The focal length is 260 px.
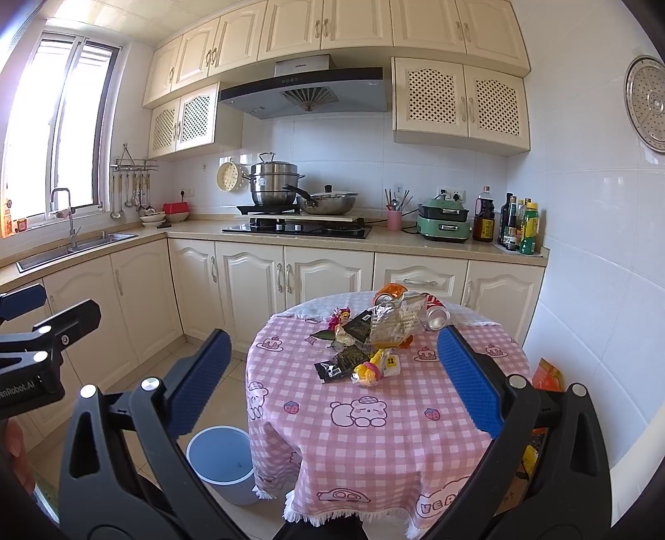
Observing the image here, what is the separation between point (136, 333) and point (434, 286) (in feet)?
5.12

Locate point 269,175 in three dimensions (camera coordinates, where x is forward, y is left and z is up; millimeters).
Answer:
(1311, 353, 442)

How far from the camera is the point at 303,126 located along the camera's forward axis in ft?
5.03

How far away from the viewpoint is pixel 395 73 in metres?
1.04

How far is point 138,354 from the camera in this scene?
107.6cm

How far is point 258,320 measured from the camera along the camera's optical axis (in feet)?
4.18

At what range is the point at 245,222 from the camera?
160.8 cm

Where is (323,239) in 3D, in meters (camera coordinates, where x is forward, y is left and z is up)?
(1.086, 0.044, 0.073)

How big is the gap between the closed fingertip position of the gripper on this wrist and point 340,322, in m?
0.38

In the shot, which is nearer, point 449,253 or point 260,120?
point 449,253

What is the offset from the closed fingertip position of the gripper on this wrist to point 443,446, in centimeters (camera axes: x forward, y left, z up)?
(10.2, -13.4, -19.8)

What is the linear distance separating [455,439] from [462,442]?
11 mm

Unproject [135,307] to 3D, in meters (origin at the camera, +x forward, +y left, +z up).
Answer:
(1.078, 1.092, -0.278)

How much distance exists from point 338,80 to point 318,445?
49.41 inches

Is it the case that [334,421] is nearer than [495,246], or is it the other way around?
[334,421]

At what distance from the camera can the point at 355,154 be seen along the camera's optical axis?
149.7 centimetres

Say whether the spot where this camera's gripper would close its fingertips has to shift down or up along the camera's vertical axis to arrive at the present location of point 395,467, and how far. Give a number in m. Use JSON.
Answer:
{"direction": "down", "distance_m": 0.205}

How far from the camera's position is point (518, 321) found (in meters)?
0.95

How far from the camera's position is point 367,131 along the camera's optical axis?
1.45 metres

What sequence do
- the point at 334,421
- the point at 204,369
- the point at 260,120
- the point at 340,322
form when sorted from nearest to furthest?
the point at 204,369, the point at 334,421, the point at 340,322, the point at 260,120

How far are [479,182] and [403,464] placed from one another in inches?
61.15

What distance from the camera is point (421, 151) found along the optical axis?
139.7cm

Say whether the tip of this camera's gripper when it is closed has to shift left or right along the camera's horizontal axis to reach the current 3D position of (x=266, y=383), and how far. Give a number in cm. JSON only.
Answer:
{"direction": "left", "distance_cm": 10.8}

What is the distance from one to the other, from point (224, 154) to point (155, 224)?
74.3 centimetres

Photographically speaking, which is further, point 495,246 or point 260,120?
point 260,120

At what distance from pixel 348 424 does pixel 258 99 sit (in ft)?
4.86

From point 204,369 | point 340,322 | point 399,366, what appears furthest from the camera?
point 340,322
